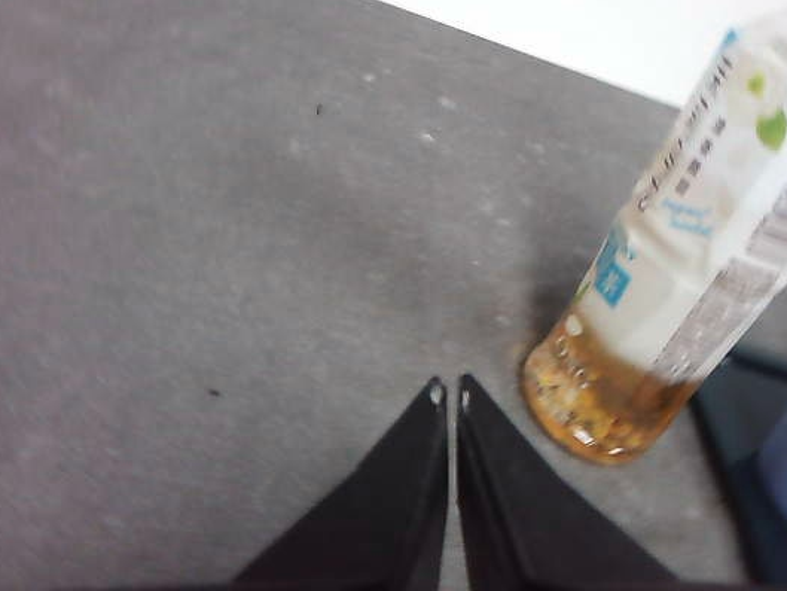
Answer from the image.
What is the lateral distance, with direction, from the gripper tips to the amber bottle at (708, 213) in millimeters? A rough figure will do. 87 millimeters right or so.
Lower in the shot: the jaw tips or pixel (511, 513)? In the shot, pixel (511, 513) appears lower than the jaw tips.
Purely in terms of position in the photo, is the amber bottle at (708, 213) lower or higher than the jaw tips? In the photo, the amber bottle at (708, 213) appears higher than the jaw tips.
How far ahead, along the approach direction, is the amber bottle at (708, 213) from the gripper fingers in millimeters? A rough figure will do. Close to 115 millimeters.
